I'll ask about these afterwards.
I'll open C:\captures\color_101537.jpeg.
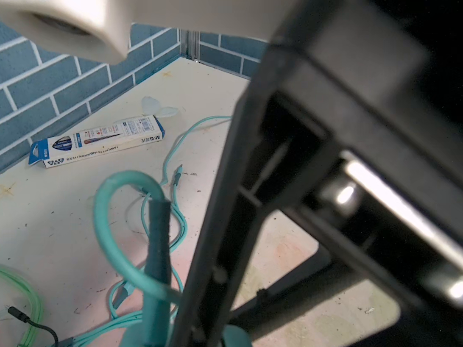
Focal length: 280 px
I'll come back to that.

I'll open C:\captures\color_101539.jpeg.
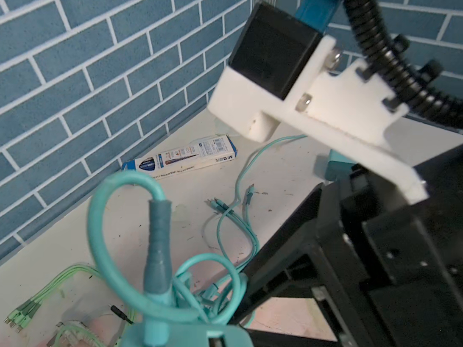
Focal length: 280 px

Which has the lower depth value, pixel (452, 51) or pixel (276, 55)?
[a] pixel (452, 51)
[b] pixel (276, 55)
b
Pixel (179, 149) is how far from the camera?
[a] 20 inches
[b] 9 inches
a
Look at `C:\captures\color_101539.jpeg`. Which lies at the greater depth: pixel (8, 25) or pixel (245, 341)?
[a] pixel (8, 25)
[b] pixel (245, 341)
a
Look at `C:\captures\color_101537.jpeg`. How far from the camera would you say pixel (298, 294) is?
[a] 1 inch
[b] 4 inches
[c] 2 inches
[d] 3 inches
b
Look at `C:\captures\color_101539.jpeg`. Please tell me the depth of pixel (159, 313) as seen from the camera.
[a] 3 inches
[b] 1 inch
a
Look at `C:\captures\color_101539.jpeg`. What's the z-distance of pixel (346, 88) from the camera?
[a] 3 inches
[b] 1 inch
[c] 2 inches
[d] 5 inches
d
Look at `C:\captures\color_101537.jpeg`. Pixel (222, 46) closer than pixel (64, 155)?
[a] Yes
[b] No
b
